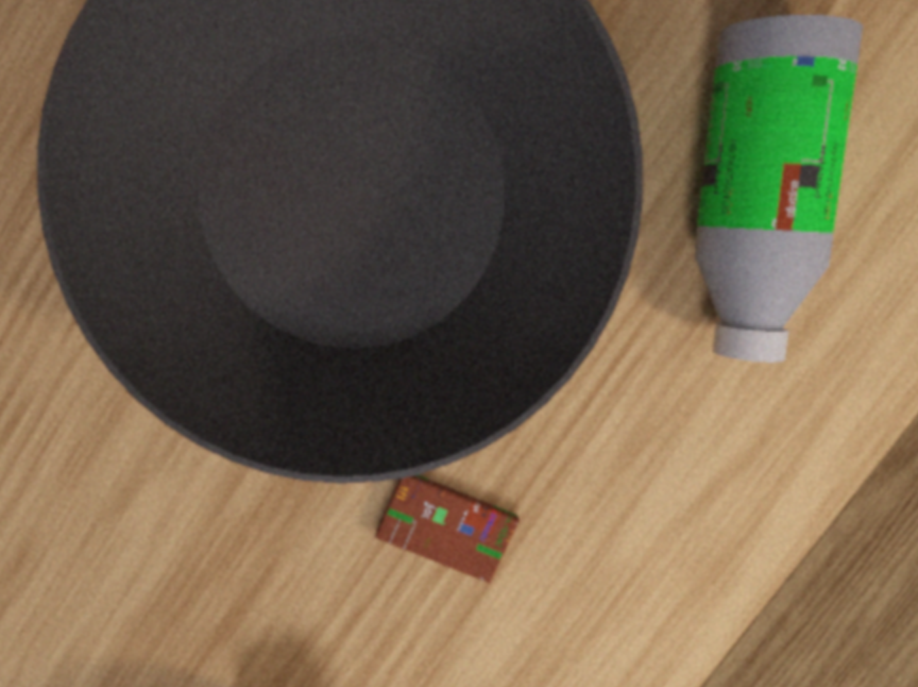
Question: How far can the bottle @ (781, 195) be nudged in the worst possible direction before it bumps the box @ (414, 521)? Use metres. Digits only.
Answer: 0.120

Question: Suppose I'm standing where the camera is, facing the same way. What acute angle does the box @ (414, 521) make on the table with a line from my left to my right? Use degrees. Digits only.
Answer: 24

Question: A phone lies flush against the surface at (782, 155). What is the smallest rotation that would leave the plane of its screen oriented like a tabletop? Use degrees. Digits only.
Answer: 17

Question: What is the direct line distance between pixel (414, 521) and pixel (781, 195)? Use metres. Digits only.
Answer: 0.218

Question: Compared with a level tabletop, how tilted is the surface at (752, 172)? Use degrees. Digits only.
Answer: 39

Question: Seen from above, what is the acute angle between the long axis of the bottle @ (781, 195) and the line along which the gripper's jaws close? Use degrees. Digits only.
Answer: 87

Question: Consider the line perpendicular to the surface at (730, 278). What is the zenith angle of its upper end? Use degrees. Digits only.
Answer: 57

